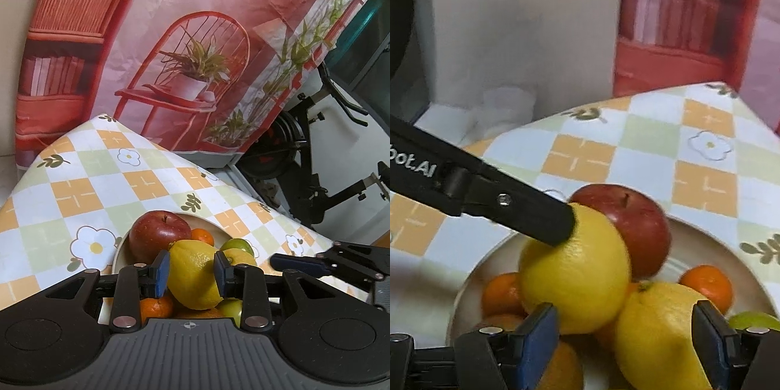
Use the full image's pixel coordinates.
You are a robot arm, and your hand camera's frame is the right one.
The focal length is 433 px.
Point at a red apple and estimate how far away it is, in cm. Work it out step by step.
Location: (635, 219)
Opposite edges: (599, 184), (662, 265)
Size in the image = sqrt((662 - 599)^2 + (265 - 184)^2) = 103 px
Actual size: about 6.2 cm
Distance from the camera = focal length * actual size / size in the image = 433 * 6.2 / 103 = 26.1 cm
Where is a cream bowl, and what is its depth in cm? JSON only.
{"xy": [707, 248], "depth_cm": 28.6}
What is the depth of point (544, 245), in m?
0.19
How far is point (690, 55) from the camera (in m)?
0.65
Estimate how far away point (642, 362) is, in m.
0.19
